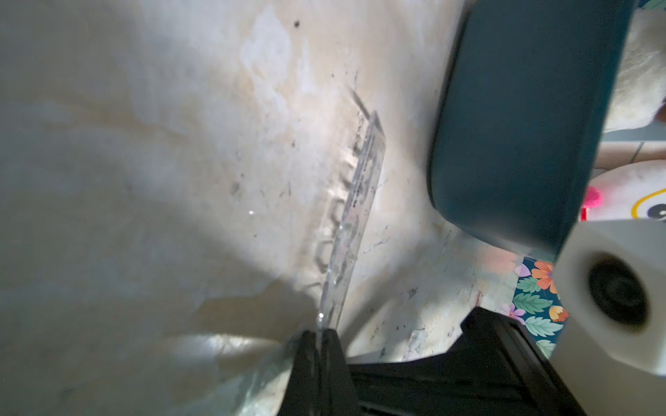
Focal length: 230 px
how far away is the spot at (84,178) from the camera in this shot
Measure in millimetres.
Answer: About 43 mm.
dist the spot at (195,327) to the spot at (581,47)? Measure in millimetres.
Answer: 167 mm or so.
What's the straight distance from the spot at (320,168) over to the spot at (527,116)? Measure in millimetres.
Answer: Somewhere around 101 mm.
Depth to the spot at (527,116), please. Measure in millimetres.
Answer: The depth is 104 mm.
